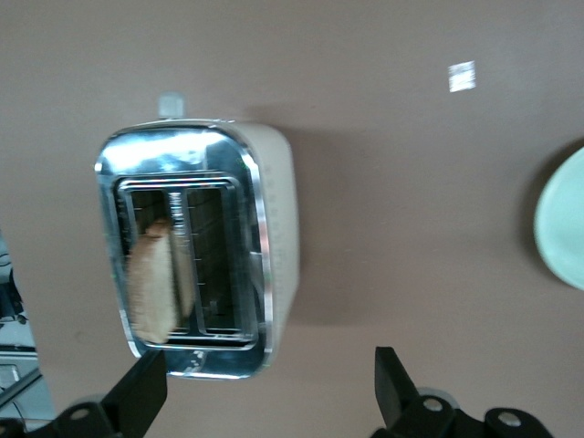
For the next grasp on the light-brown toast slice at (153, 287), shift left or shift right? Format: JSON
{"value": "left"}
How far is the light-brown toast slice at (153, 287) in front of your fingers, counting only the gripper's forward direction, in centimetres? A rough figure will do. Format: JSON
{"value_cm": 12}
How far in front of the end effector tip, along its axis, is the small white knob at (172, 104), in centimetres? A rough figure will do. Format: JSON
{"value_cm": 32}
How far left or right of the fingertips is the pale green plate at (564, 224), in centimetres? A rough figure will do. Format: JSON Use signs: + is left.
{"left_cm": -34}
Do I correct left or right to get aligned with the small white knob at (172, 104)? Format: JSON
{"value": "left"}
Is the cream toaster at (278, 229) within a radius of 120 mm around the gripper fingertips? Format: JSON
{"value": false}
